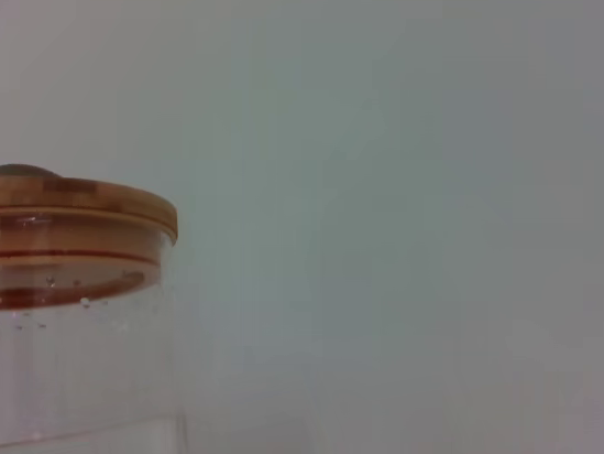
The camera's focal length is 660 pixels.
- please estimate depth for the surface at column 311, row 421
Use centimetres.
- 44.6 cm
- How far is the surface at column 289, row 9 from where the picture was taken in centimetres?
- 47.2 cm
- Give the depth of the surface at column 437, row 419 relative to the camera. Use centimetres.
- 44.7 cm
